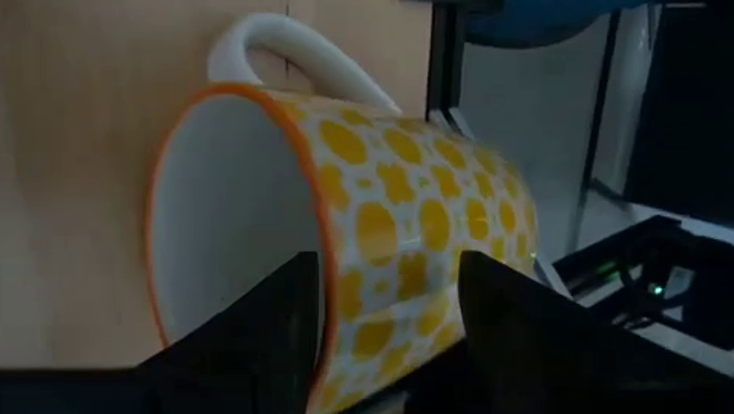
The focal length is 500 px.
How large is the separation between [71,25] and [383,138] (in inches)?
3.55

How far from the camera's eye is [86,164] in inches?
5.54

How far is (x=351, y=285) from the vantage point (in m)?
0.095

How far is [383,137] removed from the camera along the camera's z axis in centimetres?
11.8

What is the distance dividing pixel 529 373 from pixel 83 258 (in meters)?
0.133

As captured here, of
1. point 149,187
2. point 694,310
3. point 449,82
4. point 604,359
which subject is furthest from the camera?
point 694,310

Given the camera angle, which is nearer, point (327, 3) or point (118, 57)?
point (118, 57)

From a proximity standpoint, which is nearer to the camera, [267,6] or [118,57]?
[118,57]

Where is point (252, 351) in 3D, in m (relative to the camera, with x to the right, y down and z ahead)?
(-0.015, 0.018, 0.063)

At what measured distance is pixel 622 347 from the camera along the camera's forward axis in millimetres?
66

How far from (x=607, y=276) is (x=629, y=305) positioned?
31 mm

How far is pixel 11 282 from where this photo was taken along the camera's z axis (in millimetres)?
138

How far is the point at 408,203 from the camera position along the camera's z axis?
0.362 feet

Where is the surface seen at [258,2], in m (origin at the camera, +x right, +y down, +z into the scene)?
(-0.036, -0.067, 0.158)

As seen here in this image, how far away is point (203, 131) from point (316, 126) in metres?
0.047

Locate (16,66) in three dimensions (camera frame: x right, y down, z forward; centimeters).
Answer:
(-9.1, -3.6, 12.3)

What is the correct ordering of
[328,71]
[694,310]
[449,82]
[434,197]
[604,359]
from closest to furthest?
1. [604,359]
2. [434,197]
3. [328,71]
4. [449,82]
5. [694,310]

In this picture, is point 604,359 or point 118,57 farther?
point 118,57

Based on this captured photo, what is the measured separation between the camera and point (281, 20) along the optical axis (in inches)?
6.25

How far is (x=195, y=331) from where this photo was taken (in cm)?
6.8

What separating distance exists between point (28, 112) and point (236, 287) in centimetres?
7.5

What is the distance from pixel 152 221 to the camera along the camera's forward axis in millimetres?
148

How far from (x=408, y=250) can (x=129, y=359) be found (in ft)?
0.387
